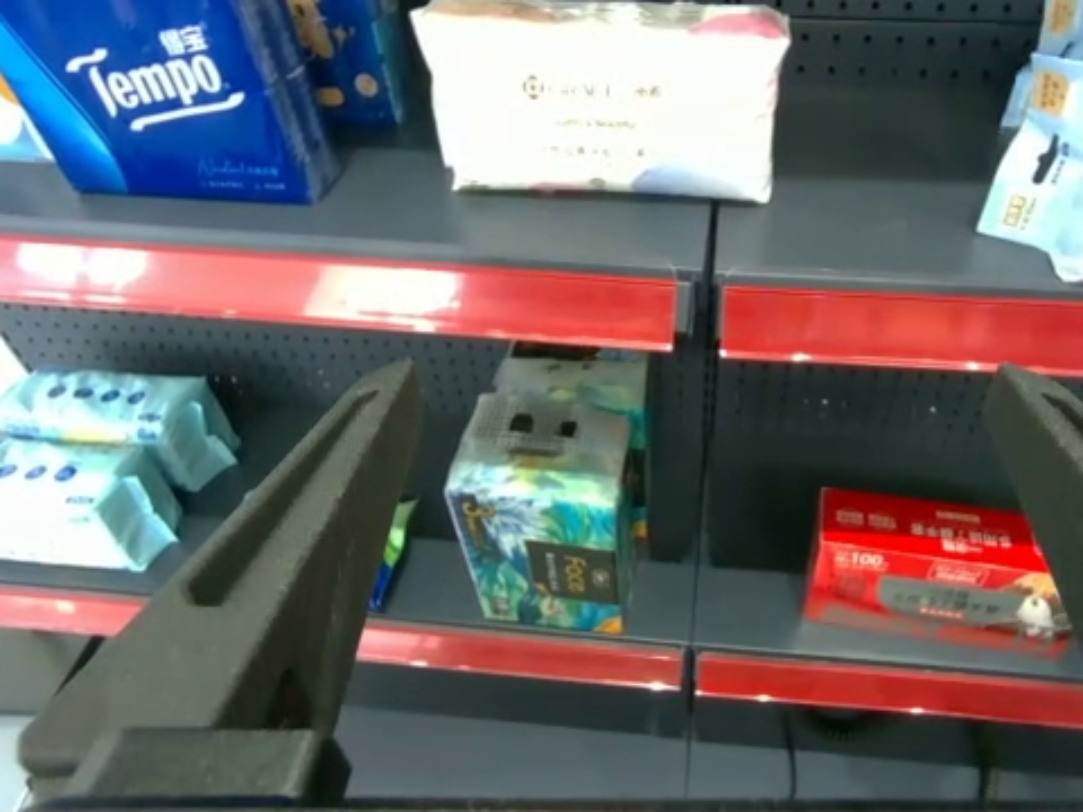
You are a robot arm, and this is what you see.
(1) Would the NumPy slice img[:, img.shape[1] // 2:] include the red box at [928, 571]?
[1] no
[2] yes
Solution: [2] yes
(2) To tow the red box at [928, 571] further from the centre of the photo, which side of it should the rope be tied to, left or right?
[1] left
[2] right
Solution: [2] right
